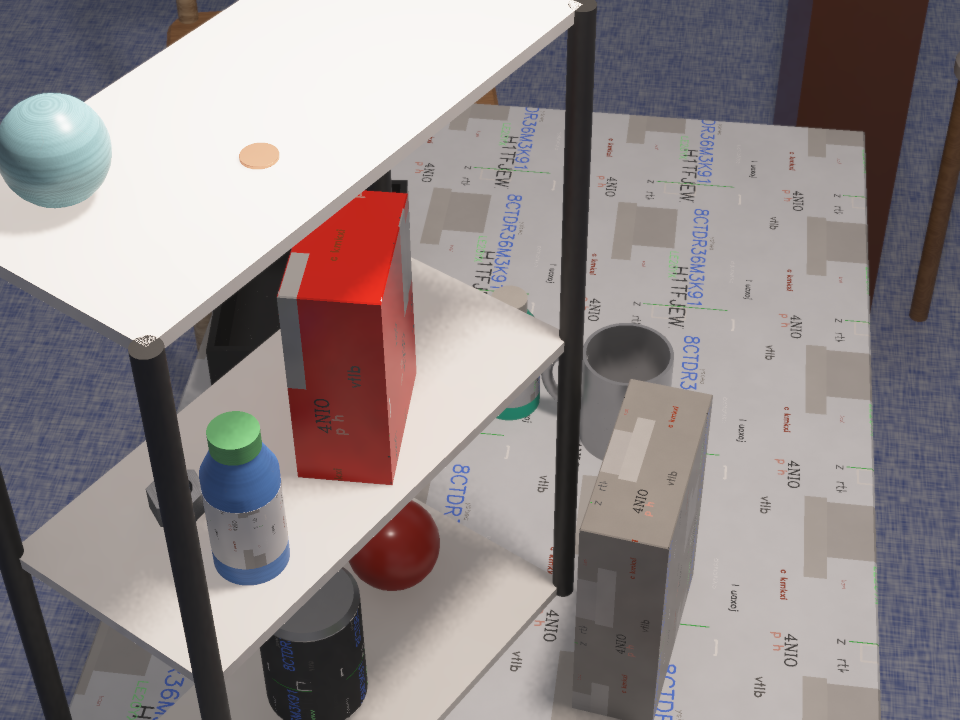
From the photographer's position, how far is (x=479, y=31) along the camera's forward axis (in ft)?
3.34

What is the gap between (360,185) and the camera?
92.5cm

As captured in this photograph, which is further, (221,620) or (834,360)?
(834,360)

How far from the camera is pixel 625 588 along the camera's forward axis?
1211 millimetres

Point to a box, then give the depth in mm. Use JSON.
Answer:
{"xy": [350, 340], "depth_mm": 1037}

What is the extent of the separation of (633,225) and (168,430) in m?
0.93

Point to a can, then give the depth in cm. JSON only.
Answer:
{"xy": [319, 656], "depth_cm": 123.9}

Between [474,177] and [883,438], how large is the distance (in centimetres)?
100.9

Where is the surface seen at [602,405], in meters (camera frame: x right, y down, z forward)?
(0.099, 0.037, 1.458)

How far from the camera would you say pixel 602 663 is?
1.27 metres

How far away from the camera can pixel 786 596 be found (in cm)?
139.5

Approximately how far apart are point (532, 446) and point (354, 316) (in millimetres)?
513

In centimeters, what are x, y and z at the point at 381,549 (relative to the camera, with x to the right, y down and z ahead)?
(-7.4, 14.2, 134.7)

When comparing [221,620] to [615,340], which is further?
[615,340]

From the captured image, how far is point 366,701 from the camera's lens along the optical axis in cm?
131.7

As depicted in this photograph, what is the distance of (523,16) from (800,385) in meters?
0.63

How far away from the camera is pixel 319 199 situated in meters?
0.91

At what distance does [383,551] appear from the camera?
134.7 cm

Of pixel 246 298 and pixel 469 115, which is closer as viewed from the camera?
pixel 246 298
